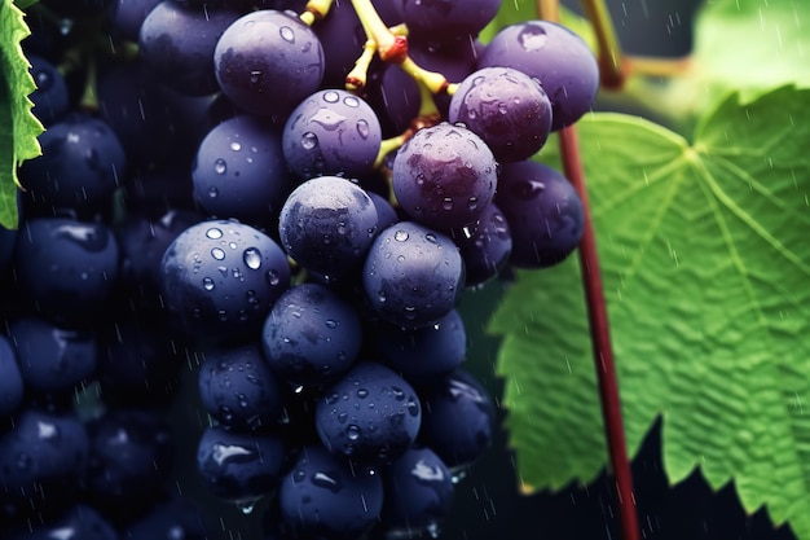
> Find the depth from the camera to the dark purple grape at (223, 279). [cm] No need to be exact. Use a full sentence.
Seen from the camera, the dark purple grape at (223, 279) lies at a depth of 25 centimetres.
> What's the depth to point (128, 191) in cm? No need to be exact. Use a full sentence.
Point (128, 191) is at a depth of 28 centimetres.
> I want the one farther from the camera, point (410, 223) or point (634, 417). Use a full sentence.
As for point (410, 223) and point (634, 417), the farther away is point (634, 417).
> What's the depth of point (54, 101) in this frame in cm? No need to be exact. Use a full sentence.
From the viewpoint of this photo, point (54, 101) is 27 centimetres away.
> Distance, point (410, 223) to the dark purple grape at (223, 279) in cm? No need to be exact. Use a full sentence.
Measured point to point, point (410, 223) and the dark purple grape at (223, 279) are 3 centimetres apart.
